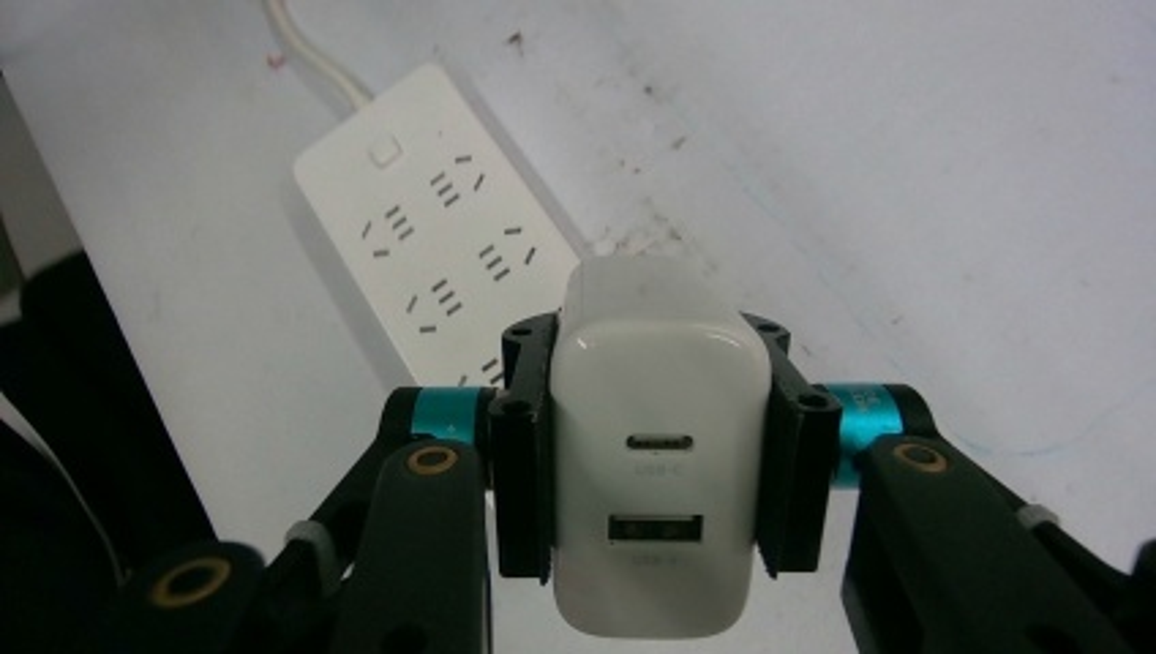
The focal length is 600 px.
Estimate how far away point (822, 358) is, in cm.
24.9
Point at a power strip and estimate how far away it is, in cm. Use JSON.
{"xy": [445, 232], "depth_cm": 25.8}
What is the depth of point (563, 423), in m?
0.081
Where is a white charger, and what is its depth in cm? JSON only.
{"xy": [658, 478], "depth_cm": 8.2}
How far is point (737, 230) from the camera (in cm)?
26.5
